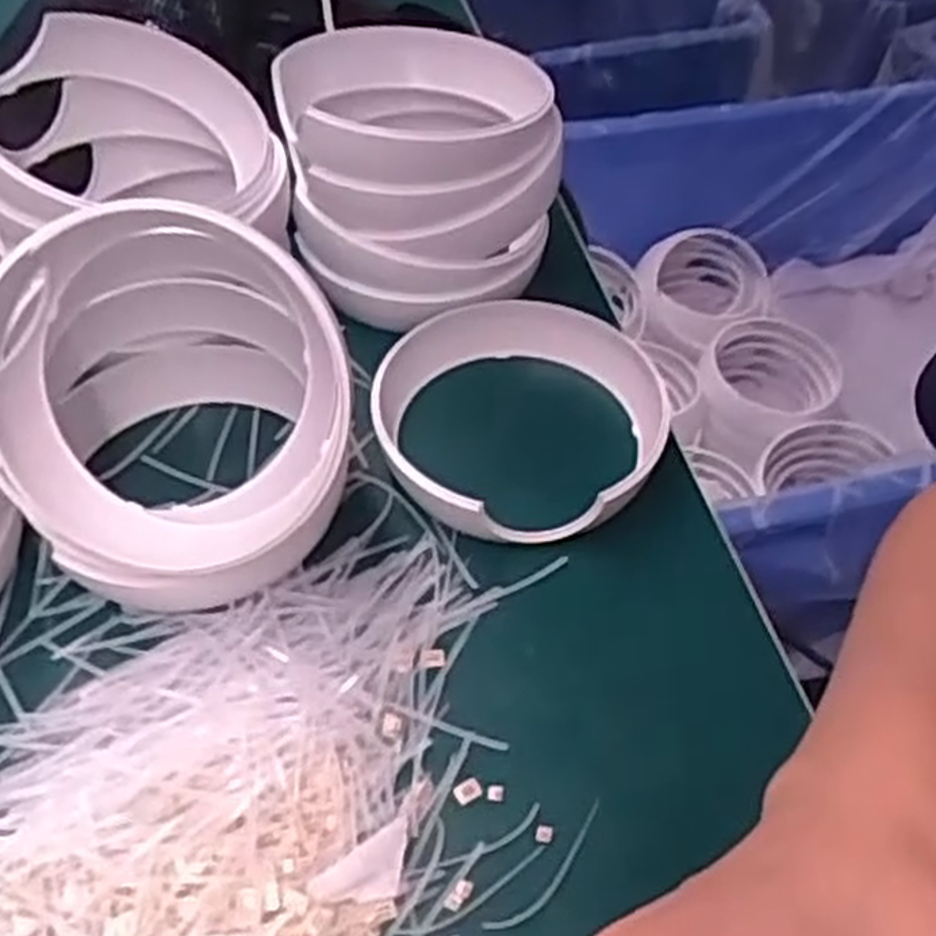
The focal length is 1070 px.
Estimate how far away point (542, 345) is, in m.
0.418
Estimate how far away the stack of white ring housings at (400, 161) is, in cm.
48.2
